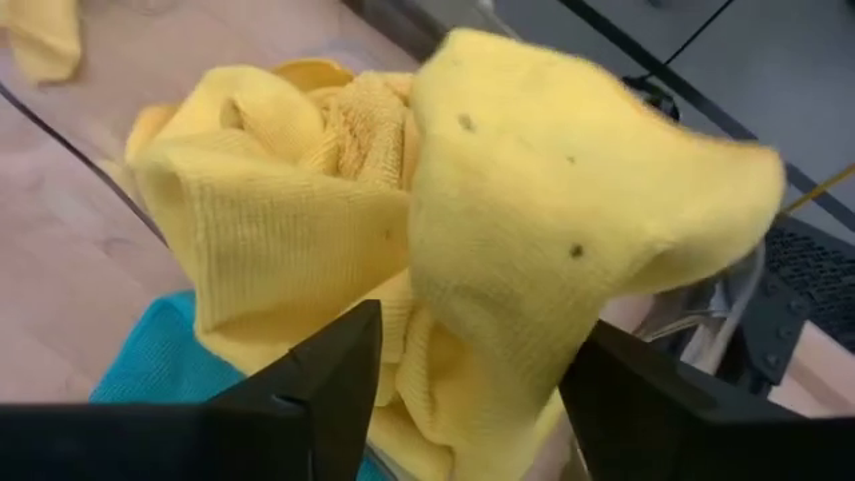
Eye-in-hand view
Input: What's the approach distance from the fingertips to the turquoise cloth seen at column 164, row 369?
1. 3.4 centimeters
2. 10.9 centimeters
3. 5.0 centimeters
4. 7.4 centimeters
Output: 4
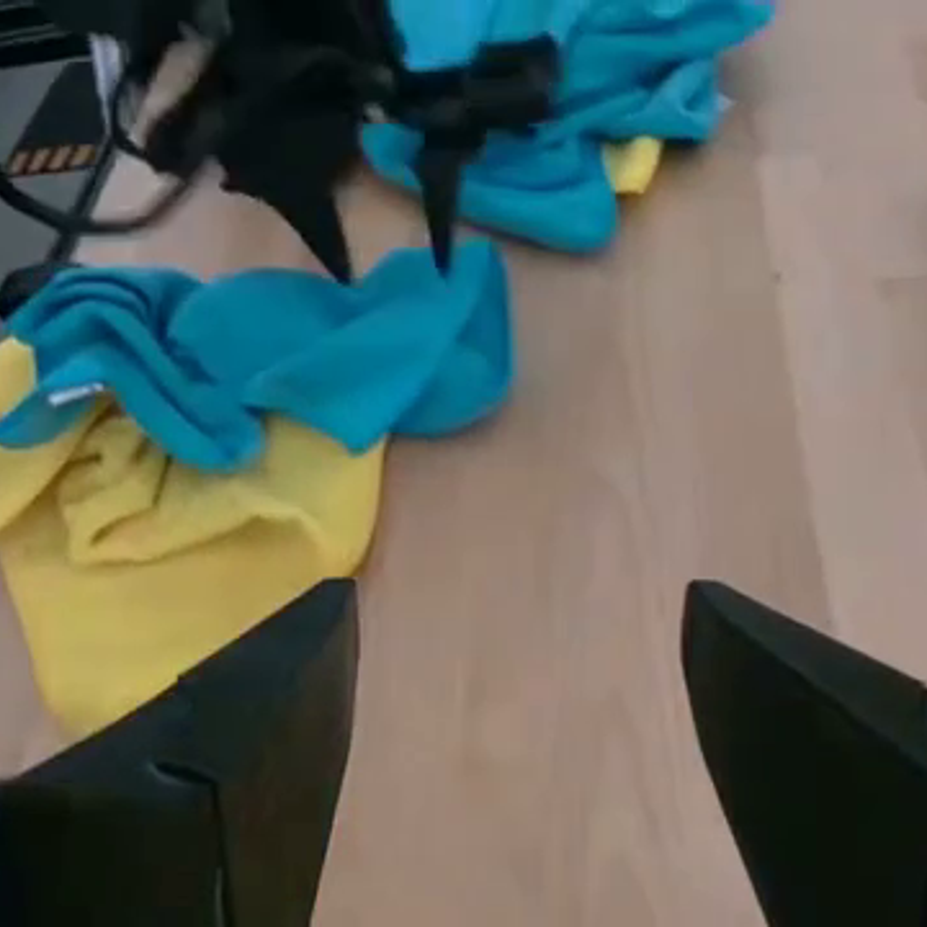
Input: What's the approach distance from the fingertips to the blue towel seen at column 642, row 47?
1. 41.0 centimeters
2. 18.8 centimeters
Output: 1
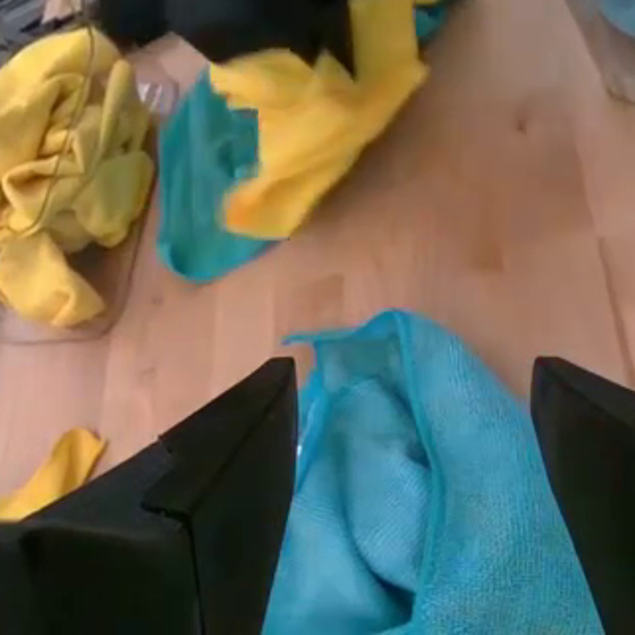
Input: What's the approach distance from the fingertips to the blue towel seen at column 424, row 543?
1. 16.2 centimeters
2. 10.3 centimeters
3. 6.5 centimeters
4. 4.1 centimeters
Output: 2
